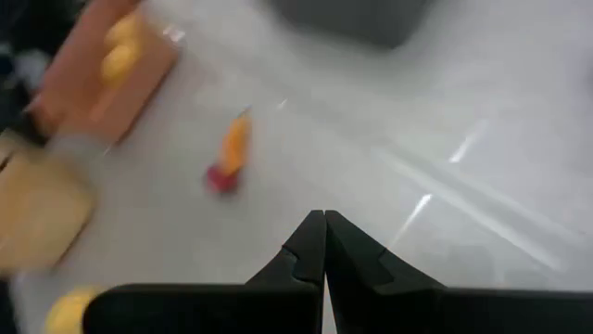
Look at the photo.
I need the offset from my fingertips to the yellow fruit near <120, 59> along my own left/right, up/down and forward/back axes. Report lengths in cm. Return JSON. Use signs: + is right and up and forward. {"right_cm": -24.8, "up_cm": 5.2, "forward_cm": 32.9}
